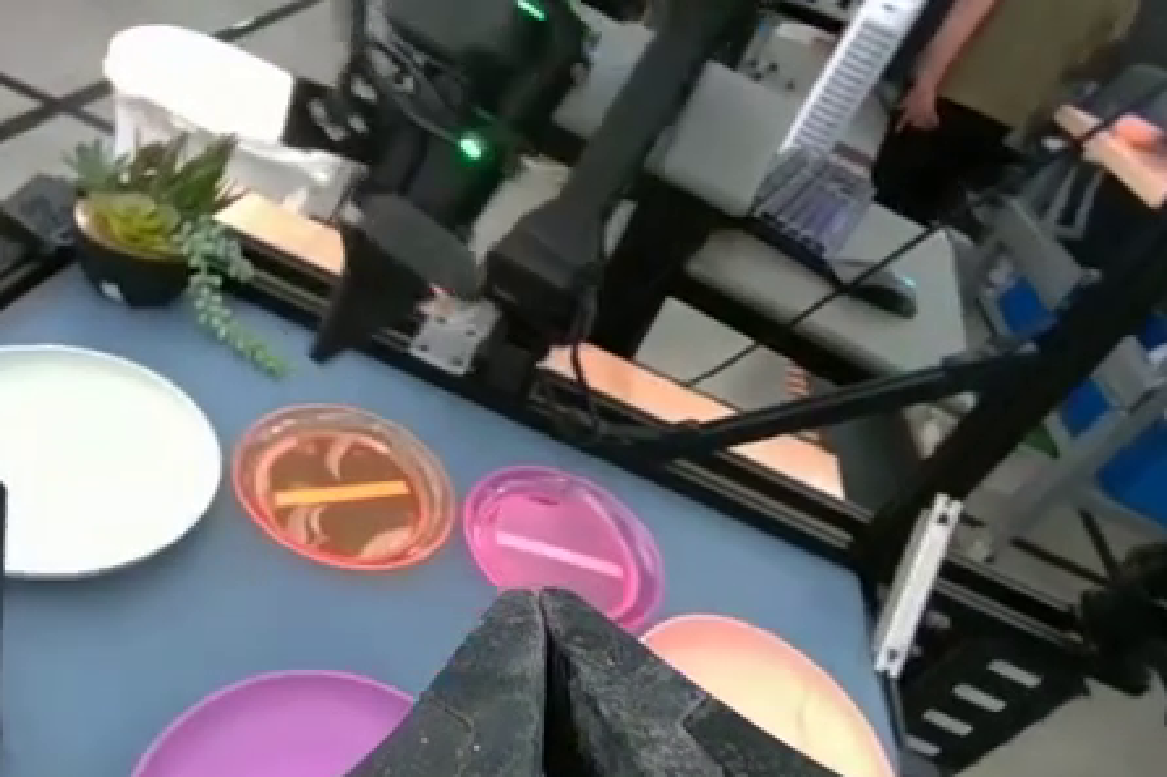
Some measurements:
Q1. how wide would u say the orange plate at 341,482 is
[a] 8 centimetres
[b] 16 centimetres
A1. b

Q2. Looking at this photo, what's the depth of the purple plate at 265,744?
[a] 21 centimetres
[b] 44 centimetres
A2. b

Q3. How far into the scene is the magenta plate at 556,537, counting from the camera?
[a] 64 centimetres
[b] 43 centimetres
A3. a

